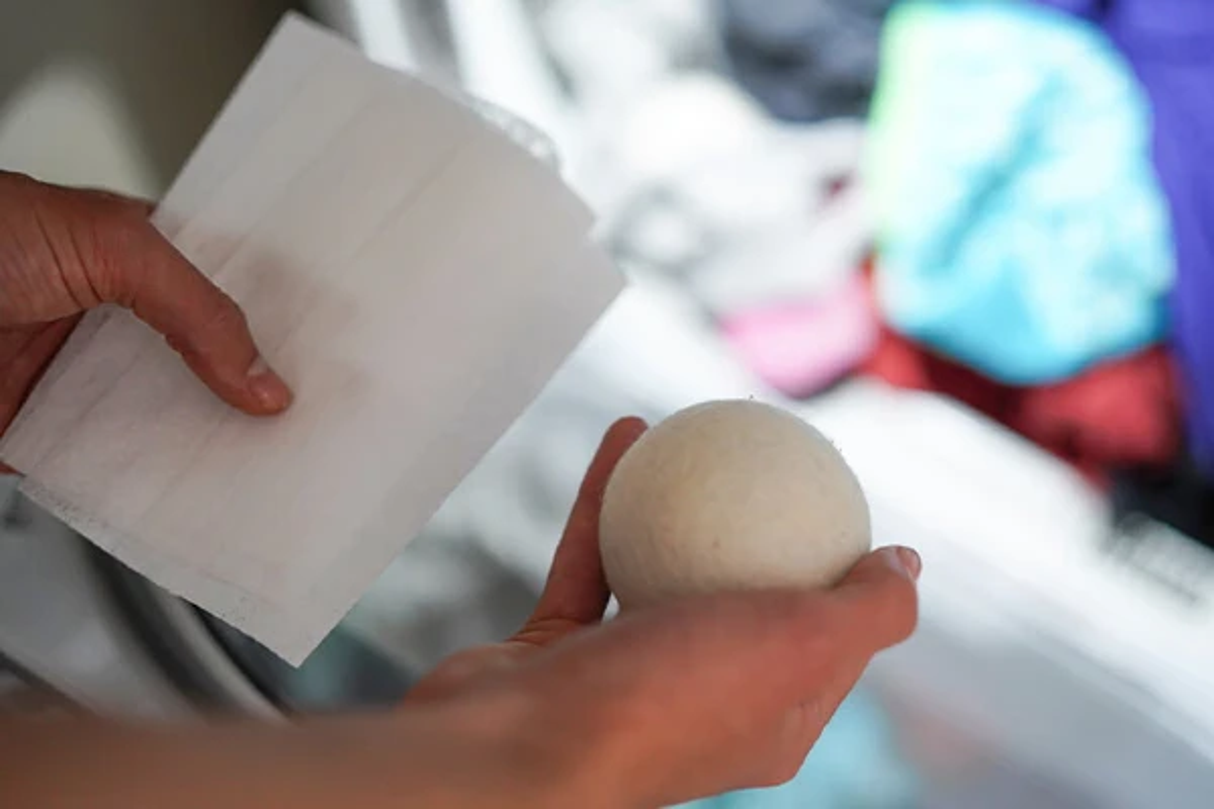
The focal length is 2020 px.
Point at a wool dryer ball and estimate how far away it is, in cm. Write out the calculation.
Pixel: (729, 506)
Endpoints: (599, 522), (862, 492)
Size in the image = sqrt((862 - 599)**2 + (522 - 492)**2) = 265 px
Physical size ~ 6.9 cm
Depth = focal length * physical size / size in the image = 2020 * 6.9 / 265 = 52.6 cm
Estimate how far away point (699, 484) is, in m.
0.52
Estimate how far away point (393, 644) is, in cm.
77.3
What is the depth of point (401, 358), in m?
0.62
